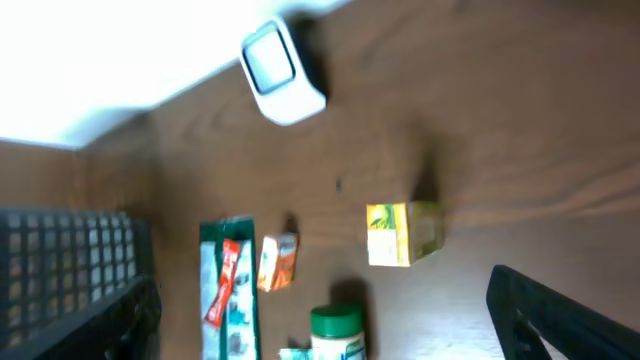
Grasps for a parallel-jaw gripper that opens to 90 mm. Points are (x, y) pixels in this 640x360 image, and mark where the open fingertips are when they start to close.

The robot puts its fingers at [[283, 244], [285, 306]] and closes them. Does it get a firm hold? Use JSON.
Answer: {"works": false, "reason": "finger_hits_object"}

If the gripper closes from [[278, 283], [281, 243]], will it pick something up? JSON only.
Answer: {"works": false, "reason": "too_narrow"}

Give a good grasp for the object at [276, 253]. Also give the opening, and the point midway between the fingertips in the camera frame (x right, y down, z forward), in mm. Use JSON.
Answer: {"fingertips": [[280, 291], [281, 230]], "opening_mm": 89, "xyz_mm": [-54, 122, 482]}

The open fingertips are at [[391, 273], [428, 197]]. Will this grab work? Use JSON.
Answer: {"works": true}

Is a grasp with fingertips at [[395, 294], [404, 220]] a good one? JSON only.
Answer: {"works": false, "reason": "finger_hits_object"}

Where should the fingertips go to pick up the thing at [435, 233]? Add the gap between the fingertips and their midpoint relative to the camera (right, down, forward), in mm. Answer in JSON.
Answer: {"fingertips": [[381, 272], [416, 189]], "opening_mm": 88, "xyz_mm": [78, 51, 311]}

